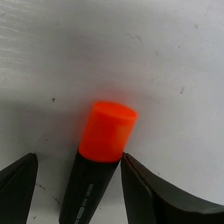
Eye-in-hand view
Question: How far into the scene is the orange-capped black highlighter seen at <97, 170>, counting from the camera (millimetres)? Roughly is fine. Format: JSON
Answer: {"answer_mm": 140}

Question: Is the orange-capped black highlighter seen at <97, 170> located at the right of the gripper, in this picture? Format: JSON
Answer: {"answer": true}

